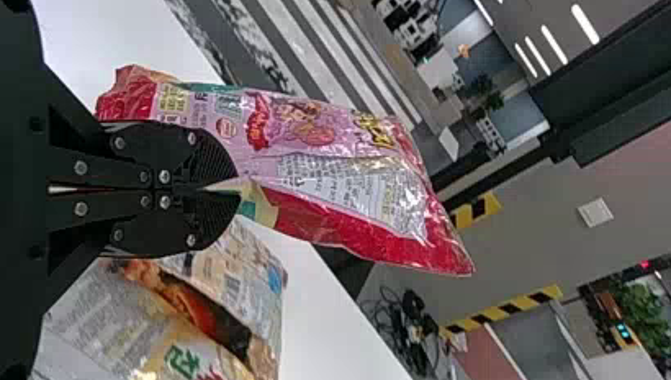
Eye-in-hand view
(1) Estimate the camera's range to the spot at (531, 277). Tell me briefly.
Solution: 2.0 meters or so.
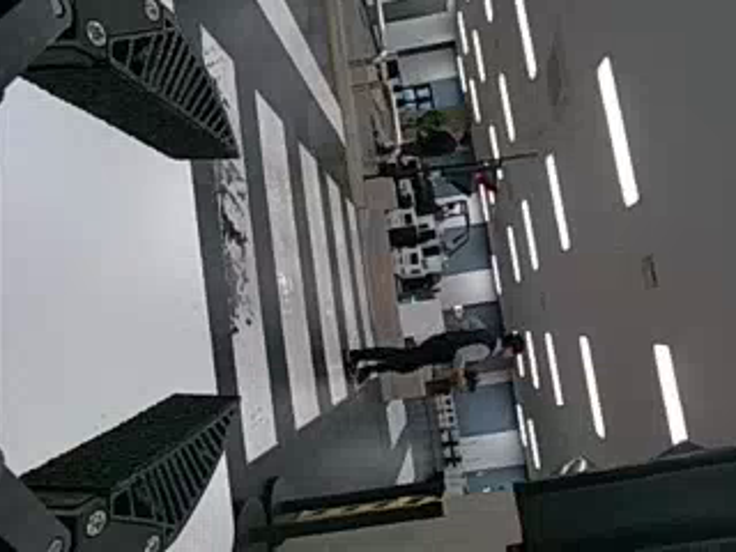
(2) Estimate the camera's range to the spot at (635, 238). Tell me briefly.
Solution: 4.0 meters or so.
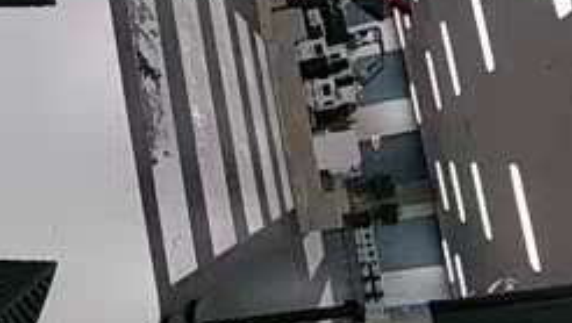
(3) Estimate the camera's range to the spot at (301, 170). Tell me briefly.
Solution: 7.1 meters or so.
